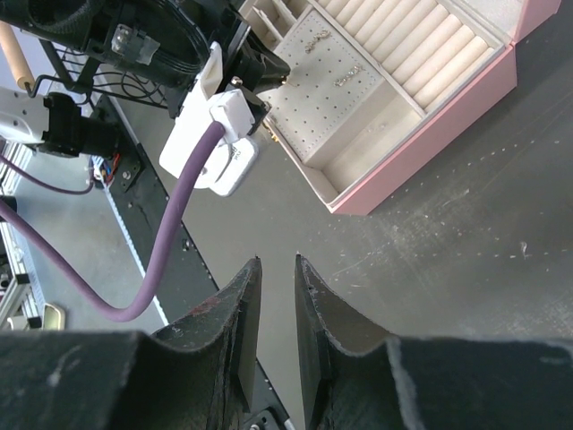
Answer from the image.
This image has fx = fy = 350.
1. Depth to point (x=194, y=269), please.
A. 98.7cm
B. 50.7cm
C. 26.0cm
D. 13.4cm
B. 50.7cm
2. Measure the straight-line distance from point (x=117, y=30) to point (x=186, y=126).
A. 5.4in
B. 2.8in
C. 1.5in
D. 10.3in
B. 2.8in
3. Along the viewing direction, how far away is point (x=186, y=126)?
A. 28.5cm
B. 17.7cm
B. 17.7cm
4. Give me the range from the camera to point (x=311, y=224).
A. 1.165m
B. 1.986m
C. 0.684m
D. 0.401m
D. 0.401m
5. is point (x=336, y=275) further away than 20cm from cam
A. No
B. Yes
B. Yes
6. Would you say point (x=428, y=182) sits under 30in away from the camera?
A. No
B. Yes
B. Yes
